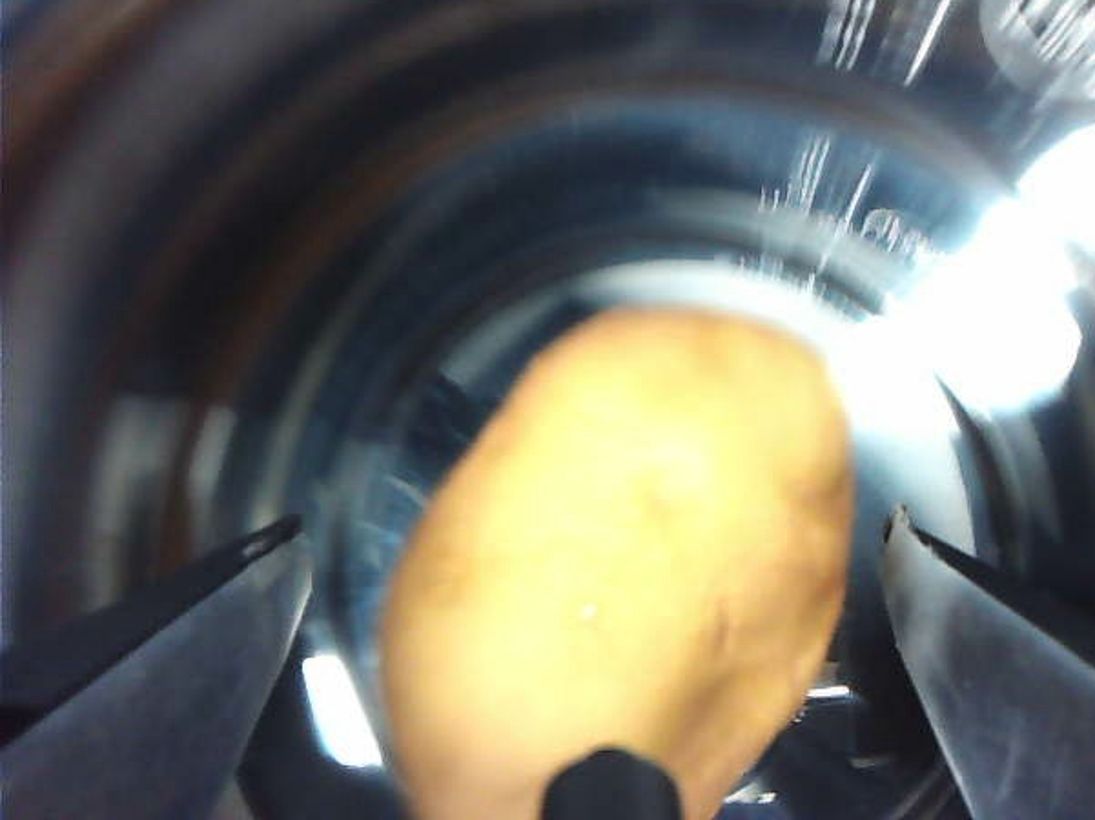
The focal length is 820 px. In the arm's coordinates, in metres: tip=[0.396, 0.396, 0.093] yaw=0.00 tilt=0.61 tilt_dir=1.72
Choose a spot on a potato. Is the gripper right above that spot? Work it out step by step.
Potato: pixel (620, 556)
Going straight down, the gripper lands at: (596, 538)
Error right in the image ≈ 0.006 m
Error up in the image ≈ -0.004 m
Image right, in the arm's axes = (cos(yaw), sin(yaw)) = (cos(0.00), sin(0.00)) = (1.000, 0.000)
Image up, in the arm's axes = (-sin(yaw), cos(yaw)) = (0.000, 1.000)
Move = error right · image right + error up · image up = 0.006 · (1.000, 0.000) + (-0.004) · (0.000, 1.000) = (0.006, -0.004) m
Goal = tip + move = (0.396, 0.396) + (0.006, -0.004) = (0.402, 0.392) m
Length of the move = √(0.006² + (-0.004)²) = 0.007 m
Lined up (within 0.02 m)? 0.007 < 0.02, so yes
